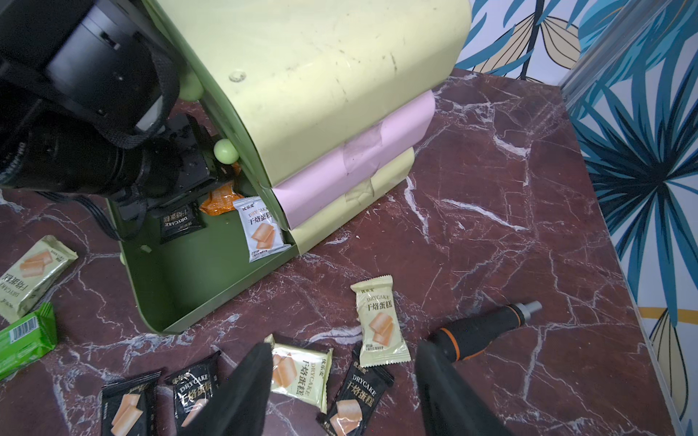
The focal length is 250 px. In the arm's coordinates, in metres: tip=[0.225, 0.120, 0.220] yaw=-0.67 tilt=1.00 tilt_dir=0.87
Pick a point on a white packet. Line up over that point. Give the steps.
White packet: at (263, 232)
Going straight down, the gripper lands at: (333, 365)
Offset right in the image ~ -0.096 m
Offset up in the image ~ 0.137 m
Image right, in the arm's axes = (cos(yaw), sin(yaw)) = (cos(-0.67), sin(-0.67)) = (0.784, -0.621)
Image up, in the arm's axes = (-sin(yaw), cos(yaw)) = (0.621, 0.784)
Move = offset right * image right + offset up * image up = -0.096 * (0.784, -0.621) + 0.137 * (0.621, 0.784) = (0.010, 0.167) m
Target = tip + move = (0.225, 0.120) + (0.010, 0.167) = (0.235, 0.287) m
Length of the move = sqrt(0.010**2 + 0.167**2) = 0.167 m
Lined up before moving (within 0.02 m)? 0.167 >= 0.02, so no
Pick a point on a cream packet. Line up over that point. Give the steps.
Cream packet: at (384, 348)
Going straight down, the gripper lands at: (333, 365)
Offset right in the image ~ 0.054 m
Offset up in the image ~ 0.015 m
Image right, in the arm's axes = (cos(yaw), sin(yaw)) = (cos(-0.67), sin(-0.67)) = (0.784, -0.621)
Image up, in the arm's axes = (-sin(yaw), cos(yaw)) = (0.621, 0.784)
Move = offset right * image right + offset up * image up = 0.054 * (0.784, -0.621) + 0.015 * (0.621, 0.784) = (0.052, -0.022) m
Target = tip + move = (0.225, 0.120) + (0.052, -0.022) = (0.277, 0.098) m
Length of the move = sqrt(0.052**2 + (-0.022)**2) = 0.056 m
Lined up before moving (within 0.02 m)? 0.056 >= 0.02, so no
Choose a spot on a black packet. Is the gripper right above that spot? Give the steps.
Black packet: at (127, 395)
Going straight down, the gripper lands at: (333, 365)
Offset right in the image ~ -0.204 m
Offset up in the image ~ -0.028 m
Image right, in the arm's axes = (cos(yaw), sin(yaw)) = (cos(-0.67), sin(-0.67)) = (0.784, -0.621)
Image up, in the arm's axes = (-sin(yaw), cos(yaw)) = (0.621, 0.784)
Move = offset right * image right + offset up * image up = -0.204 * (0.784, -0.621) + (-0.028) * (0.621, 0.784) = (-0.177, 0.105) m
Target = tip + move = (0.225, 0.120) + (-0.177, 0.105) = (0.048, 0.225) m
Length of the move = sqrt((-0.177)**2 + 0.105**2) = 0.206 m
Lined up (within 0.02 m)? 0.206 >= 0.02, so no
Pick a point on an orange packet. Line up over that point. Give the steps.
Orange packet: at (221, 197)
Going straight down, the gripper lands at: (333, 365)
Offset right in the image ~ -0.157 m
Offset up in the image ~ 0.182 m
Image right, in the arm's axes = (cos(yaw), sin(yaw)) = (cos(-0.67), sin(-0.67)) = (0.784, -0.621)
Image up, in the arm's axes = (-sin(yaw), cos(yaw)) = (0.621, 0.784)
Move = offset right * image right + offset up * image up = -0.157 * (0.784, -0.621) + 0.182 * (0.621, 0.784) = (-0.010, 0.240) m
Target = tip + move = (0.225, 0.120) + (-0.010, 0.240) = (0.215, 0.360) m
Length of the move = sqrt((-0.010)**2 + 0.240**2) = 0.240 m
Lined up before moving (within 0.02 m)? 0.240 >= 0.02, so no
